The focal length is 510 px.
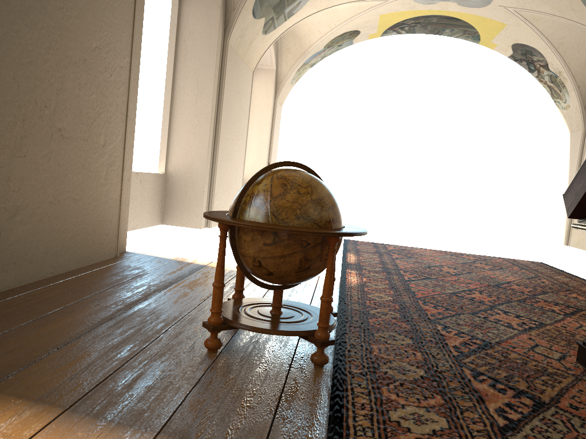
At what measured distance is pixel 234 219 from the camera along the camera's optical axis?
3525 mm

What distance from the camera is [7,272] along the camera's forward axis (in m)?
4.70

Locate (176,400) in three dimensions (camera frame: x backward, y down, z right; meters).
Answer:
(-2.85, 0.96, -0.65)

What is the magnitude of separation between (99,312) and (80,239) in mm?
1929

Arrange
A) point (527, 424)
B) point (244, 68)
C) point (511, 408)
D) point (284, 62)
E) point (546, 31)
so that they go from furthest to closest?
1. point (284, 62)
2. point (546, 31)
3. point (244, 68)
4. point (511, 408)
5. point (527, 424)

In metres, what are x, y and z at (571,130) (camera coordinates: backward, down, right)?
(-18.97, -3.73, 10.41)

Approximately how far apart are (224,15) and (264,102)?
25.1 ft

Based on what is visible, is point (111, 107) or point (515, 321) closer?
point (515, 321)

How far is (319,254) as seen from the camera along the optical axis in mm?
3653

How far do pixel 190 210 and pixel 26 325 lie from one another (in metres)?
7.52

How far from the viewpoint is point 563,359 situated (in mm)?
4321

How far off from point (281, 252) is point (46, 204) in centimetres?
296

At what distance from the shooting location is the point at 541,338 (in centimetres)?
496

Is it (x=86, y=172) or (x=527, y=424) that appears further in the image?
(x=86, y=172)

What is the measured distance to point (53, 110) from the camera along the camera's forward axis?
512 cm

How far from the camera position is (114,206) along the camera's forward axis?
6710mm

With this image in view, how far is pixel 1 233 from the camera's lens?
14.9ft

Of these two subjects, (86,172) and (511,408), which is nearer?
(511,408)

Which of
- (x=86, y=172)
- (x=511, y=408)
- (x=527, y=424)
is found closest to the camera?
(x=527, y=424)

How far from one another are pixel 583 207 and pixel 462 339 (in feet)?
5.01

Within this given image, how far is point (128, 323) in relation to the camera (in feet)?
13.6

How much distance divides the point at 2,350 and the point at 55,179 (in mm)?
2460

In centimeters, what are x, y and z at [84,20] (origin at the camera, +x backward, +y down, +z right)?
(-550, -227, -225)
